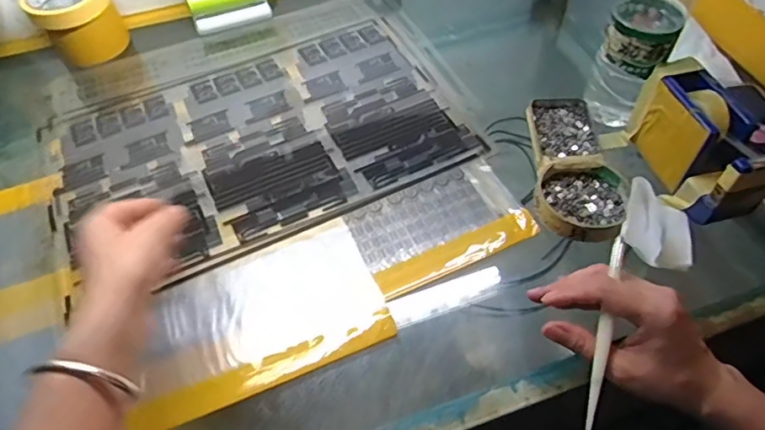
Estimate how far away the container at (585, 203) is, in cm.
49.4
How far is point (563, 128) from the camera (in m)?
0.533
